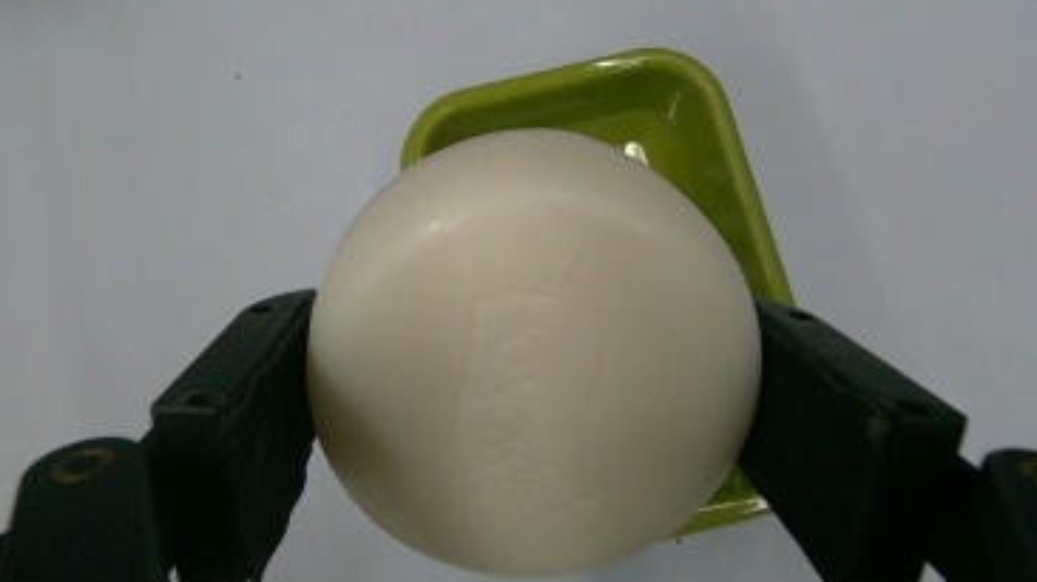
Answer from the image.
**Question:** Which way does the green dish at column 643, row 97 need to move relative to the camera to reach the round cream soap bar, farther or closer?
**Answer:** closer

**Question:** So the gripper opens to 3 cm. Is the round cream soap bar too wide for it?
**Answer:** yep

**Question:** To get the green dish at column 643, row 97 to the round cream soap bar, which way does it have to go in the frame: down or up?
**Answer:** down

